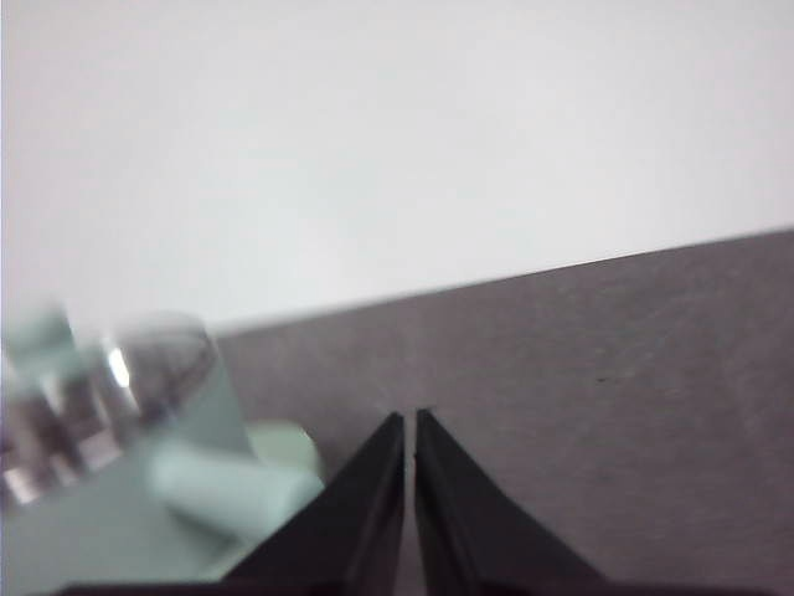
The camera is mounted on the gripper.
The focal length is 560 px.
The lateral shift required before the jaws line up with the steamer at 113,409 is 15.9 cm to the left.
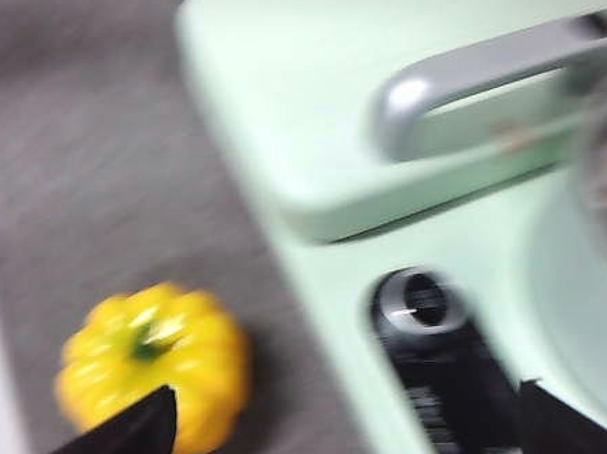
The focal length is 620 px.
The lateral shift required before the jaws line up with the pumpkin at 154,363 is 8.4 cm to the left.
